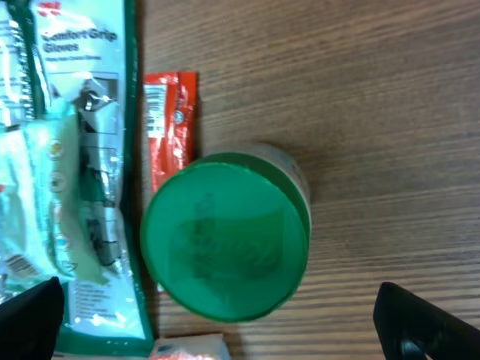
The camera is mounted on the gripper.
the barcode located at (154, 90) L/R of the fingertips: left
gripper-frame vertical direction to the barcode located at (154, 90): up
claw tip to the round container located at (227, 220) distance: 0.032 meters
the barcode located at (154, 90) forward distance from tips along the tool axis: 0.131 meters
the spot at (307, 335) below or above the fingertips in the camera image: below
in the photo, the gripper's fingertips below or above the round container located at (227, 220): below
